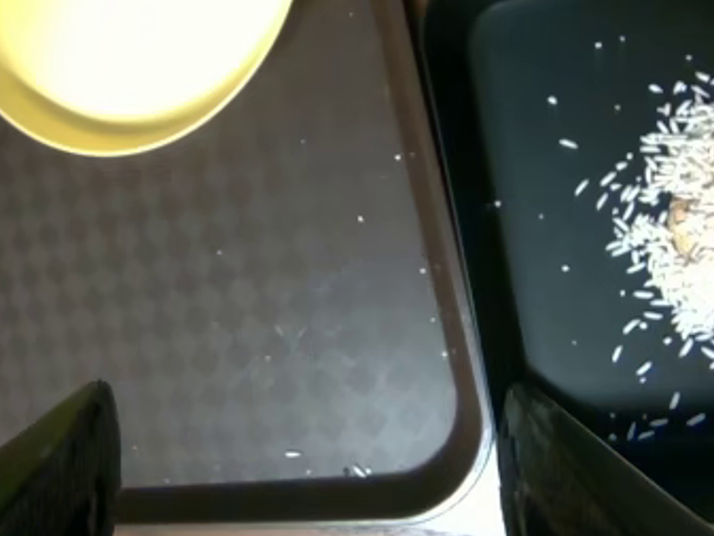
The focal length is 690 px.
Give a pixel on a shallow black rectangular plastic tray, and its distance along the optical axis in cm. Write n/a for anything that's not in the picture.
[560, 90], 24.4 centimeters
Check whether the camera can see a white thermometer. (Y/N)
N
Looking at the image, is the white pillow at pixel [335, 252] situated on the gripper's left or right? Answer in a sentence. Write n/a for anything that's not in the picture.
n/a
